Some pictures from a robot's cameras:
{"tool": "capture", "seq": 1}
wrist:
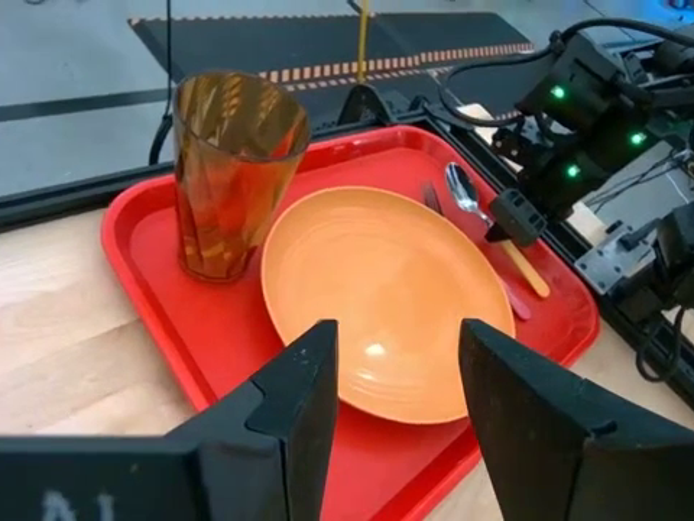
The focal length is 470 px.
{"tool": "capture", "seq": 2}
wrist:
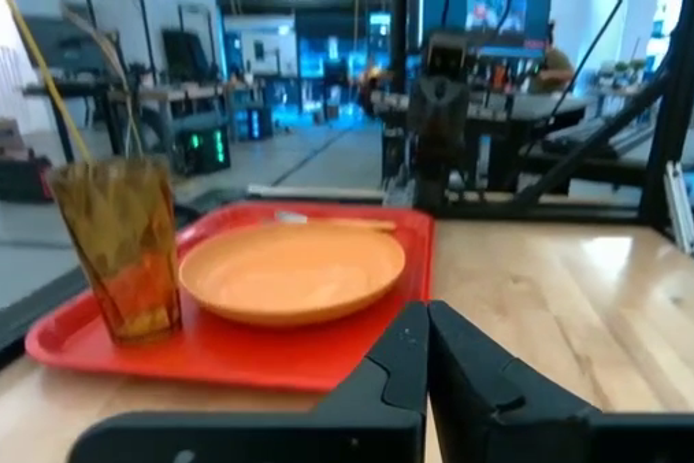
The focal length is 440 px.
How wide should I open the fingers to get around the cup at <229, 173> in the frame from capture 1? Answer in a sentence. That'd be about 8 cm.
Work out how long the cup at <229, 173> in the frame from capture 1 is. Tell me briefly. close to 16 cm
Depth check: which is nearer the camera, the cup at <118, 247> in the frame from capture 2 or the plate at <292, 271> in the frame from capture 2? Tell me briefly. the cup
